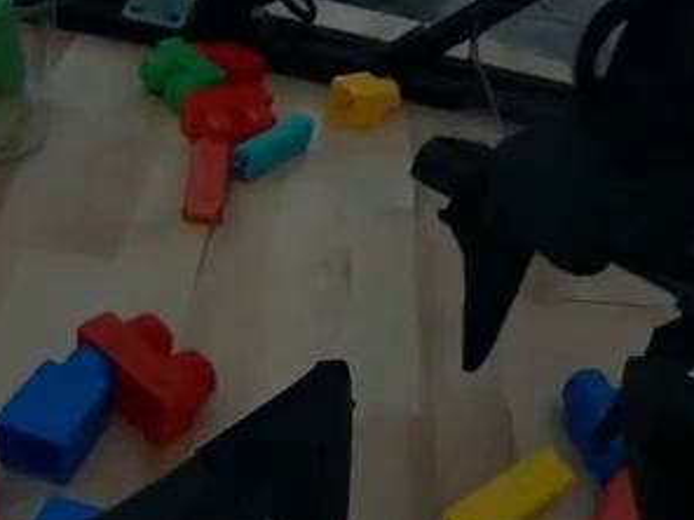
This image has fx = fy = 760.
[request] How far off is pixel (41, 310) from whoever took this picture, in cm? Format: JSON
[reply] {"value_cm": 41.6}
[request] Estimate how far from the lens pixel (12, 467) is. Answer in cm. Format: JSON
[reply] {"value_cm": 34.3}
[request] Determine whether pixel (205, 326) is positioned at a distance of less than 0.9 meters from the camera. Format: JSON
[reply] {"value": true}
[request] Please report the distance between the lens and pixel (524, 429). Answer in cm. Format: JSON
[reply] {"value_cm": 41.8}
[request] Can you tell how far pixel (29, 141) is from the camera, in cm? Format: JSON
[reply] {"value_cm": 52.6}
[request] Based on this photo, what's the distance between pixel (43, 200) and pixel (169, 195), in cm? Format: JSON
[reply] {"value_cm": 7.5}
